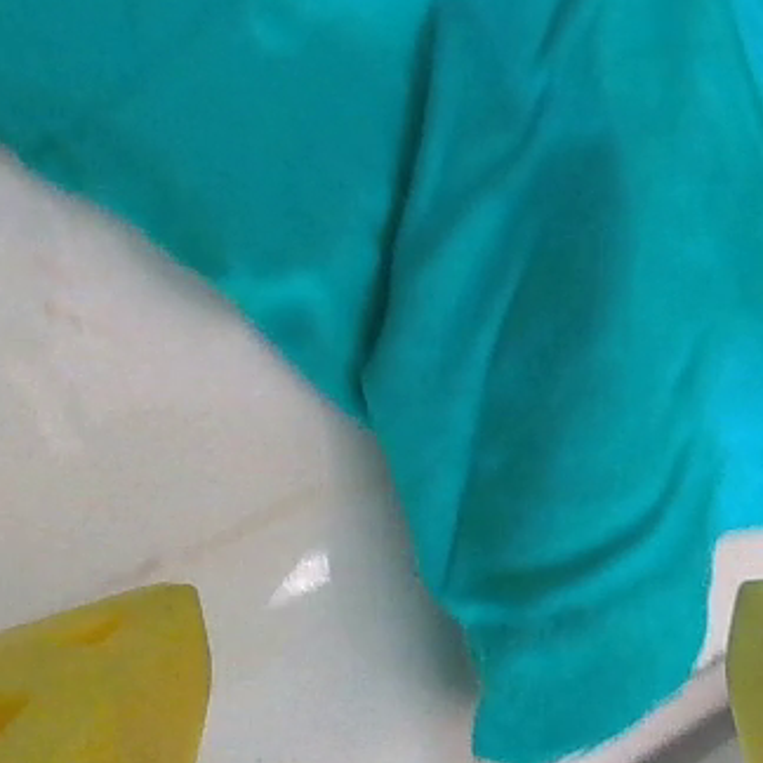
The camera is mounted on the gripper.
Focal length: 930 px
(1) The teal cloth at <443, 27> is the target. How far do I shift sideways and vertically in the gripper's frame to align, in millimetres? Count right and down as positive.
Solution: [-4, -47]
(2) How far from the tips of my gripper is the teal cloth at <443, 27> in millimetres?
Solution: 85
